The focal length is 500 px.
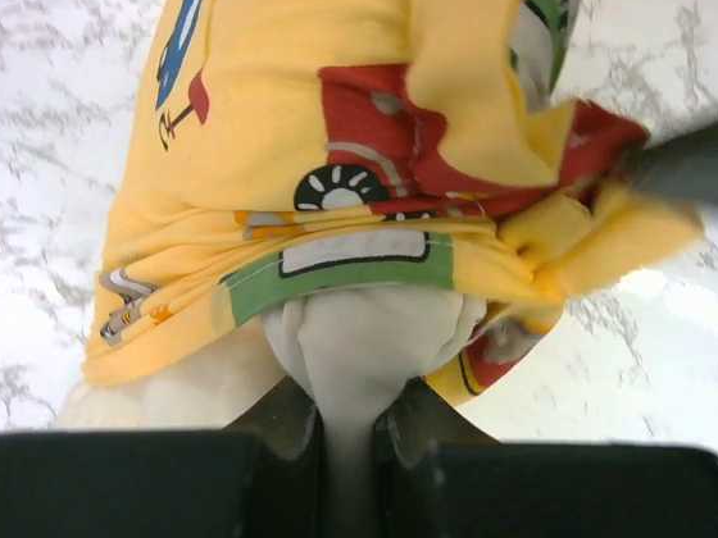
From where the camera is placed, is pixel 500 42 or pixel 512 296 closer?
pixel 500 42

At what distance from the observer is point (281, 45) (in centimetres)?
9.9

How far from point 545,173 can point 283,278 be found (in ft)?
0.17

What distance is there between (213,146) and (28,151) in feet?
0.95

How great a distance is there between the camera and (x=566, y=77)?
0.947 feet

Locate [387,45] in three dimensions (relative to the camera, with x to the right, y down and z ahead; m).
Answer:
(0.005, -0.041, 0.091)

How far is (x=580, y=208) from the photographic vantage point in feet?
0.30

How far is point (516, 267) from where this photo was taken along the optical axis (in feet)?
0.33

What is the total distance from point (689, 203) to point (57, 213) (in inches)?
13.82

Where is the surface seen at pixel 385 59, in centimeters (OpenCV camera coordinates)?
(0.5, -3.8, 9.1)

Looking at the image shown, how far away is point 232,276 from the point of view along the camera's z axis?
0.361 feet

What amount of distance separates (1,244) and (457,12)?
355mm

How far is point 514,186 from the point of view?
0.09m

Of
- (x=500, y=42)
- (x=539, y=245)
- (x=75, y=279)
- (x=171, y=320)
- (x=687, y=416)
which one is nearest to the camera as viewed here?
(x=500, y=42)

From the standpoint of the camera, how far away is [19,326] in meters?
0.33

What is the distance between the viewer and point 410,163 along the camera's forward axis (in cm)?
9.5

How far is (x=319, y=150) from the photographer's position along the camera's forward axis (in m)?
0.10

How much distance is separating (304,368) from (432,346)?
2.5 cm

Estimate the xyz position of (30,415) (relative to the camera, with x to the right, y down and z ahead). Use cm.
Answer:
(-21.6, 9.7, 32.8)

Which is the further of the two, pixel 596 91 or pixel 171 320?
pixel 596 91

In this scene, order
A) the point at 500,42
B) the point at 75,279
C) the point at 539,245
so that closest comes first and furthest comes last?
the point at 500,42
the point at 539,245
the point at 75,279

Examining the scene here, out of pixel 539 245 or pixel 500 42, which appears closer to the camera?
pixel 500 42

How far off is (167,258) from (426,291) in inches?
2.94
